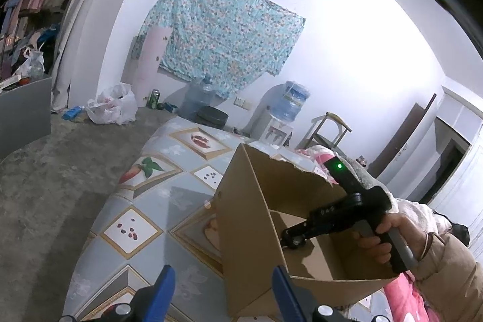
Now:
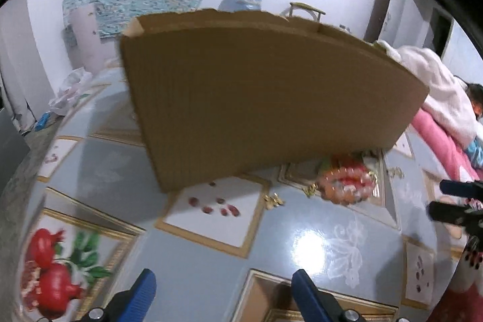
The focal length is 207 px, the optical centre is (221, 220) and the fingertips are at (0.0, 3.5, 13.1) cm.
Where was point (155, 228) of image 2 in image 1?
out of view
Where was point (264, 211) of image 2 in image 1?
out of view
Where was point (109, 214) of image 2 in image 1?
[192, 319]
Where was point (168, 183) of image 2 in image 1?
[232, 312]
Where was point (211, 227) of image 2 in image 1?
out of view
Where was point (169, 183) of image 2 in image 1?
[233, 312]
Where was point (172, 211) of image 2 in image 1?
out of view
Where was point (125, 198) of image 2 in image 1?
[203, 311]
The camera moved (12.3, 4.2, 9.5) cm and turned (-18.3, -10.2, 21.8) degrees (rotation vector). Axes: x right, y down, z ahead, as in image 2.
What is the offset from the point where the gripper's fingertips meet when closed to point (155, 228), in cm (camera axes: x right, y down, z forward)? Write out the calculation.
Same point in image 1: out of view, so can't triangulate
Estimated depth: about 13.9 cm
Right of the camera: about -4.6 cm
Down from the camera: about 0.5 cm
From the fingertips = (right, down, depth) - fingertips = (-4.6, 0.5, 13.9) - (0.0, 3.5, 13.1) = (-4.6, -3.0, 0.8) cm
Between the fingers? no
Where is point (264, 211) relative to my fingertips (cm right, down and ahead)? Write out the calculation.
Same point in image 1: out of view, so can't triangulate
Estimated depth: about 14.7 cm
Right of the camera: about 3.2 cm
Down from the camera: about -0.7 cm
From the fingertips = (right, down, depth) - fingertips = (3.2, -0.7, 14.7) - (0.0, 3.5, 13.1) = (3.2, -4.2, 1.6) cm
Between the fingers? no
